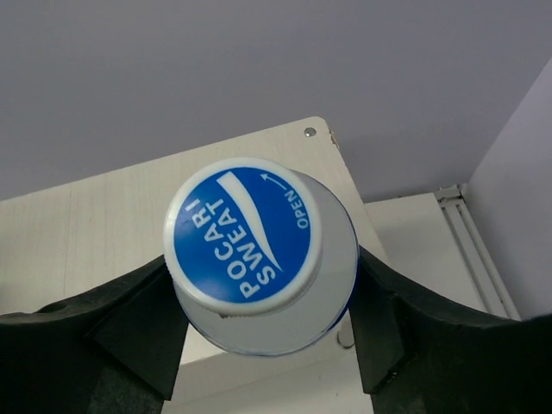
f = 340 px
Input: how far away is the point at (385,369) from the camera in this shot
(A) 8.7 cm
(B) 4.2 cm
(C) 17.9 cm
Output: A
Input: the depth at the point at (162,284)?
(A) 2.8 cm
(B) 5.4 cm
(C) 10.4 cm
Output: C
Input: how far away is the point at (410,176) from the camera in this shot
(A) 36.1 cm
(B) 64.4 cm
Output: B
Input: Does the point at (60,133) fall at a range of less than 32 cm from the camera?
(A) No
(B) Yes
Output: A
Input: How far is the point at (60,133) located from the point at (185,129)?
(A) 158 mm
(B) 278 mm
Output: A
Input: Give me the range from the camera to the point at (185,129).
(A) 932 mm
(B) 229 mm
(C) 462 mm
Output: C
